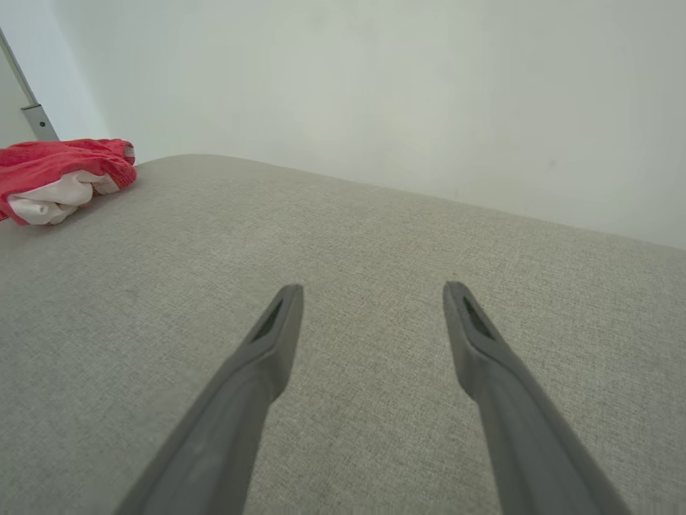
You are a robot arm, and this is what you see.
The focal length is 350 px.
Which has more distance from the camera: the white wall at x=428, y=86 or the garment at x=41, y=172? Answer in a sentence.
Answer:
Measured from the camera, the farther of the garment at x=41, y=172 and the white wall at x=428, y=86 is the white wall.
